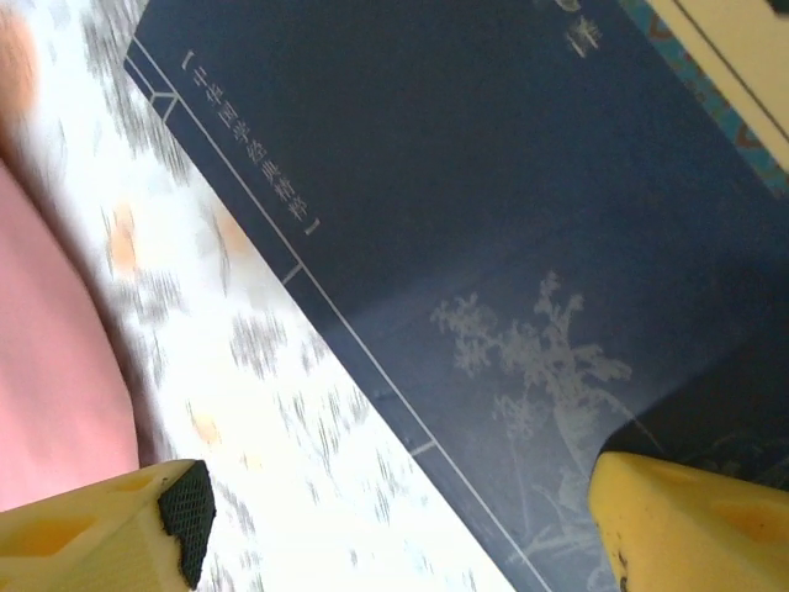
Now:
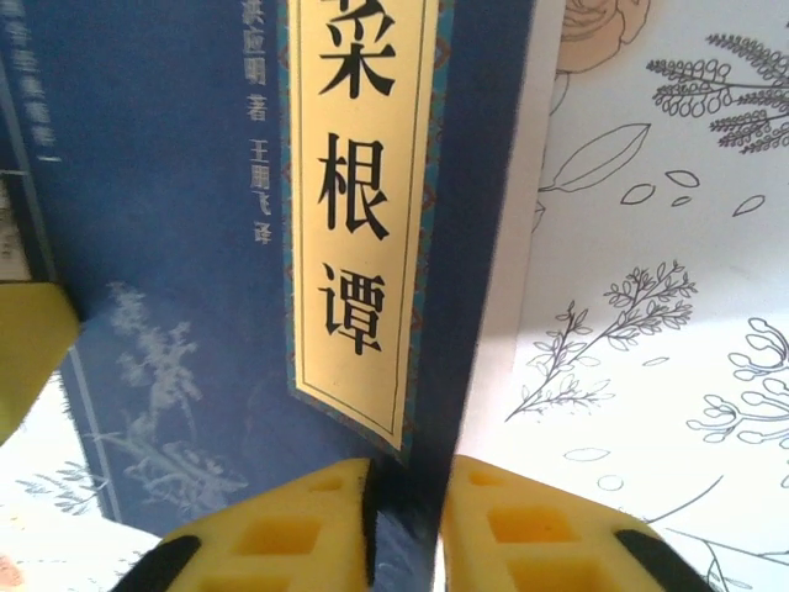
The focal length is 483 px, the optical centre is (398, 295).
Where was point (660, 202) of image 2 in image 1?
out of view
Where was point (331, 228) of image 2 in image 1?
out of view
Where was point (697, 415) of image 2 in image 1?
out of view
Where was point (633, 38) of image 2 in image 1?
out of view
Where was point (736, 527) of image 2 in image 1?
out of view
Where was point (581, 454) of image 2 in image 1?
out of view
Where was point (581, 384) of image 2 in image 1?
out of view
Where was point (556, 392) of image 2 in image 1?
out of view
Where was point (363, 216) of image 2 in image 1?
out of view
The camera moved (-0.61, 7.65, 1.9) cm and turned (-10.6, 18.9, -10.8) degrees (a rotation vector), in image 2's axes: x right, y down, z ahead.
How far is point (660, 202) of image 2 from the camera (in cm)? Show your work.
In image 1: out of view, so can't triangulate
Depth by eye: about 9.9 cm
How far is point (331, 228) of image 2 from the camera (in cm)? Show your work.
In image 1: out of view, so can't triangulate
Depth by eye: about 9.3 cm
